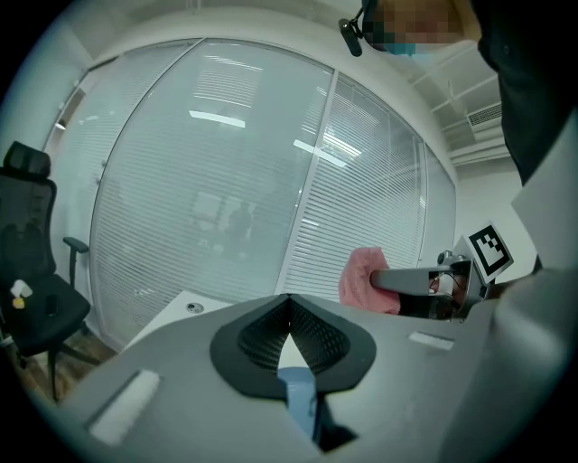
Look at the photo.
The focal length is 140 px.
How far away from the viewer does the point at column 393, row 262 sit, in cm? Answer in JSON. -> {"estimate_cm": 79.0}
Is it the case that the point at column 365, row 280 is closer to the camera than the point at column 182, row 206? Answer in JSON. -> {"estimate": true}
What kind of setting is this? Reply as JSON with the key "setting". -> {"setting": "indoor office-like room"}
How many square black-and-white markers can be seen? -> There is one square black-and-white marker.
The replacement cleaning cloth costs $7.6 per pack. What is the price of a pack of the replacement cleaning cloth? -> It costs $7.6 per pack.
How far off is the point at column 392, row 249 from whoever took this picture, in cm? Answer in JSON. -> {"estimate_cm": 78.5}
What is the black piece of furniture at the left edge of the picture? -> An office chair
